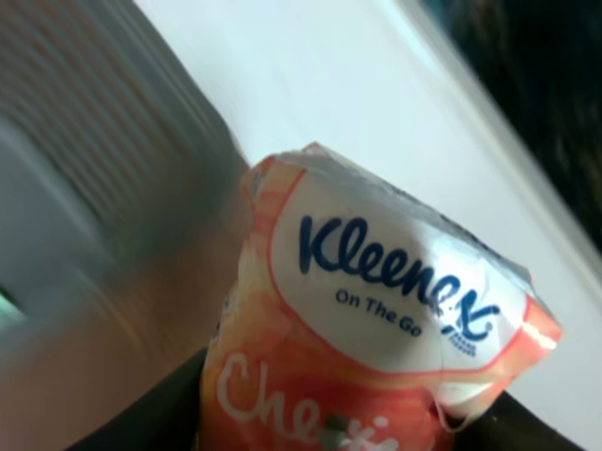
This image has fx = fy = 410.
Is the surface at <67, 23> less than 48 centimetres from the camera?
Yes.
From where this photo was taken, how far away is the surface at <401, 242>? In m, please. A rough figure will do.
0.06 metres.
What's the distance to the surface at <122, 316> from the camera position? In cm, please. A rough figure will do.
51 centimetres.
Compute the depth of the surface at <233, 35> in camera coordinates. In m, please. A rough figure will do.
0.46 metres.
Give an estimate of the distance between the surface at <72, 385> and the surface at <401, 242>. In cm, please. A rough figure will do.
50 centimetres.
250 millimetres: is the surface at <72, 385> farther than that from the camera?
Yes.
